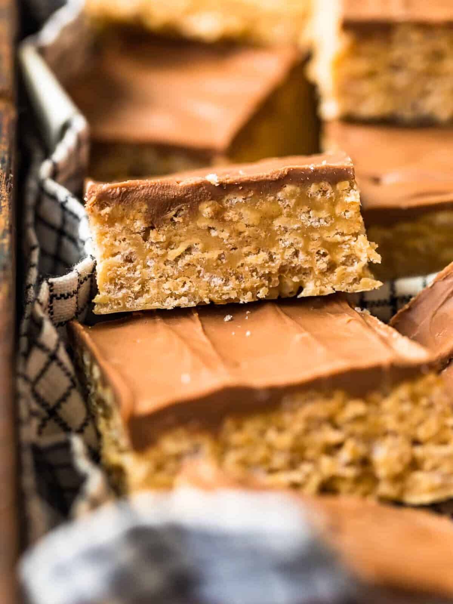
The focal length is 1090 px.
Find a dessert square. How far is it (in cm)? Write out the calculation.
Location: (231, 235)
Opposite edges: (95, 247), (361, 223)
Span in the image = √((361 - 95)² + (247 - 223)²) = 267 px
Physical span ≈ 5.1 cm
Distance = focal length × physical span / span in the image = 1090 × 5.1 / 267 = 20.8 cm
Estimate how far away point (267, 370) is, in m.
0.189
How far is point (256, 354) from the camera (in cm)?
19.4
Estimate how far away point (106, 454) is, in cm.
19.3
